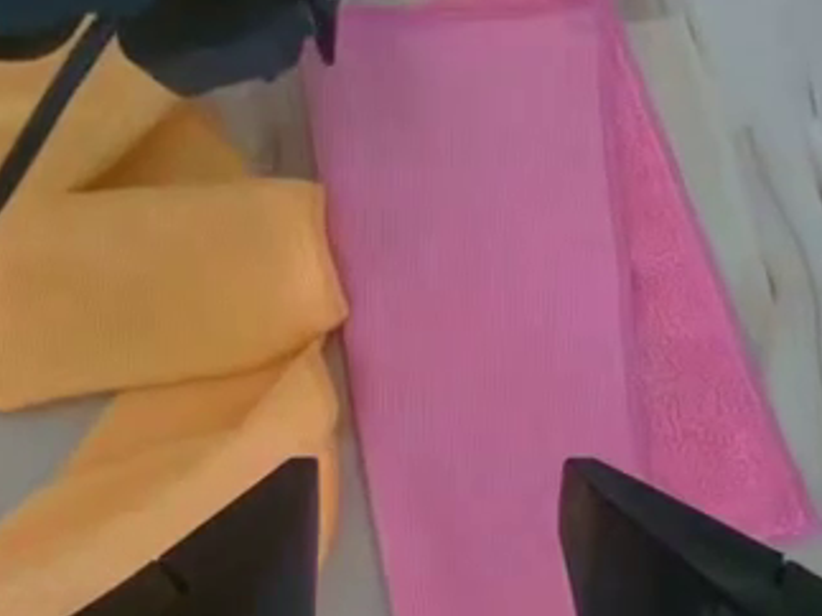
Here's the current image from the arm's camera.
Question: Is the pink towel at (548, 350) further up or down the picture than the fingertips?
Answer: Up

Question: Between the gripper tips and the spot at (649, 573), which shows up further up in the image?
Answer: The gripper tips

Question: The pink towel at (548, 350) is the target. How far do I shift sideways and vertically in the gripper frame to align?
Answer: 7.1 cm to the right / 7.3 cm down

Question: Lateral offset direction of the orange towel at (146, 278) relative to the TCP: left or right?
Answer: Left

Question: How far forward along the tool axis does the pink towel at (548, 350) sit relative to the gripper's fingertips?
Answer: Roughly 24.4 cm

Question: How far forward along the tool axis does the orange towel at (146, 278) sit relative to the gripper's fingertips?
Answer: Roughly 25.4 cm

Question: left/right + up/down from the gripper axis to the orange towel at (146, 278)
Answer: 10.5 cm to the left / 4.4 cm down

